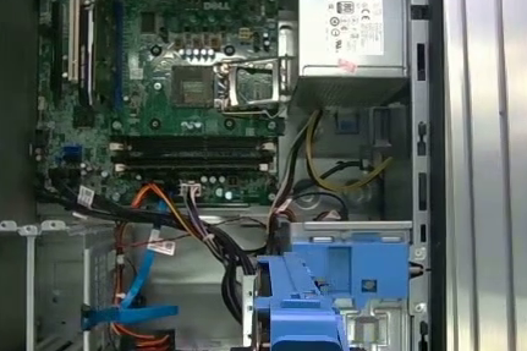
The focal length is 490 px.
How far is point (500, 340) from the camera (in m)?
0.509
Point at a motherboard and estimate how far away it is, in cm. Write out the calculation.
Position in the image: (157, 62)
Edge pixels: (40, 76), (274, 87)
Span in the image = sqrt((274 - 40)**2 + (87 - 76)**2) = 234 px
Physical span ~ 23.7 cm
Distance = focal length * physical span / span in the image = 490 * 23.7 / 234 = 49.6 cm
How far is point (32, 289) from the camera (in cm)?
34.6
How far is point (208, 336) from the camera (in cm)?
49.5
